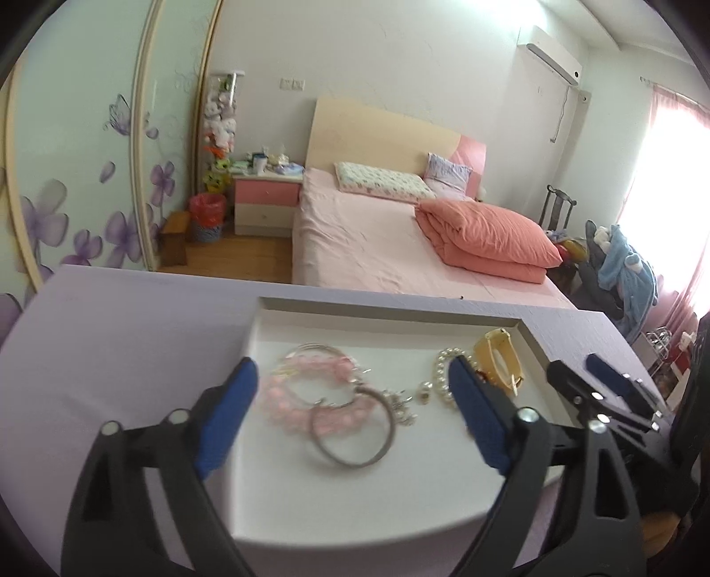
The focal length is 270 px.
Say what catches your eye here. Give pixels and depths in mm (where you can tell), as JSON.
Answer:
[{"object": "pink bracelet", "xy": [306, 391]}, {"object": "white tray", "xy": [522, 333], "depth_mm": 307}, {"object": "lavender table", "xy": [133, 320], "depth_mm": 218}, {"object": "bed", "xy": [377, 249], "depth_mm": 1115}]

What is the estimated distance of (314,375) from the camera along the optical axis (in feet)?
0.729

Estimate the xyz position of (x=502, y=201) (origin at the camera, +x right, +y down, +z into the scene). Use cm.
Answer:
(150.0, -89.2, 237.1)

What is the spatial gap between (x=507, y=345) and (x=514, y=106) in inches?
103.72

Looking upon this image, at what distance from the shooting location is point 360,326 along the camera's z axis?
27.6 centimetres

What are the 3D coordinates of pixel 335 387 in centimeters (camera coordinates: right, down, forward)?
(-1.5, 8.2, 21.8)

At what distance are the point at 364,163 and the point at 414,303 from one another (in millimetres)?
1834

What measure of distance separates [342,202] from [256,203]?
0.635 m

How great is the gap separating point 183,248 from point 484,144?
2491mm

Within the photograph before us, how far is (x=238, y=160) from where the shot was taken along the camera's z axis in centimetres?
175.4

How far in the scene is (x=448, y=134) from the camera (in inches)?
73.19

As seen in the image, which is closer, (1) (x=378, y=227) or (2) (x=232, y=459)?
(2) (x=232, y=459)

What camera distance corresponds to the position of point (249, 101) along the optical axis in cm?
151.8

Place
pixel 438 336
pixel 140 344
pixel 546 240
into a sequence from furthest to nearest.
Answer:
pixel 546 240 → pixel 438 336 → pixel 140 344

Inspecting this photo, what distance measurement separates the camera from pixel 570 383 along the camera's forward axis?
125mm

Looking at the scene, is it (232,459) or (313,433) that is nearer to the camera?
(232,459)

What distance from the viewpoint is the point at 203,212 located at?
151.1 centimetres

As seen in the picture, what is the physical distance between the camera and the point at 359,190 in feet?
5.272
